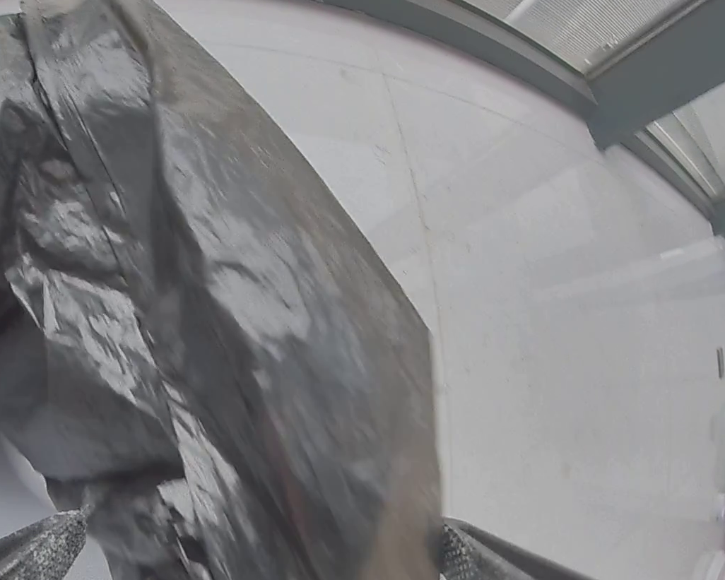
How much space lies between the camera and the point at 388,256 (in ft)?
1.418

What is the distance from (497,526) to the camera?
428 mm

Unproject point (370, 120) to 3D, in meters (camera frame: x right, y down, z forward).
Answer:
(0.019, -0.223, 0.482)

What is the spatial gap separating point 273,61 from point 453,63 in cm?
35.5

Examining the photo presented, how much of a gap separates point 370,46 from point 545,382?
55.3 cm

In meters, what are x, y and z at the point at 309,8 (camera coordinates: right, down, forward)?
(-0.051, -0.434, 0.502)

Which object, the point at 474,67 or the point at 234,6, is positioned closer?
the point at 234,6

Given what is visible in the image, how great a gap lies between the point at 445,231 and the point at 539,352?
225 mm

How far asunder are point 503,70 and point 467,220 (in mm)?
438

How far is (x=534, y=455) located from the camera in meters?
0.488

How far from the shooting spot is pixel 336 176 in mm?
427

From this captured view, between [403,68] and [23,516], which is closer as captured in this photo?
[23,516]

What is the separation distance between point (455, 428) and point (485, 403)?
6.0 cm

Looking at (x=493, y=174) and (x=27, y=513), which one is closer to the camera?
(x=27, y=513)

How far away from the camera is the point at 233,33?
41.8 centimetres

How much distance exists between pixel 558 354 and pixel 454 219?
264 millimetres

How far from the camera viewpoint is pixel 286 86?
43.1 centimetres

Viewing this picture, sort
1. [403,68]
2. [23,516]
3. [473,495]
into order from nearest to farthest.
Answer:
[23,516] → [473,495] → [403,68]

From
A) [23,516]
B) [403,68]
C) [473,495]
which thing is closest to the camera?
[23,516]

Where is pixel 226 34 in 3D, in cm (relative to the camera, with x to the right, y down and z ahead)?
(-15.1, -34.0, 41.2)

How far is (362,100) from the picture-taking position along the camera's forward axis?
48.6 centimetres

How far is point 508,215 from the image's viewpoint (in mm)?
573

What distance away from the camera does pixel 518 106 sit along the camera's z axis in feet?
2.309
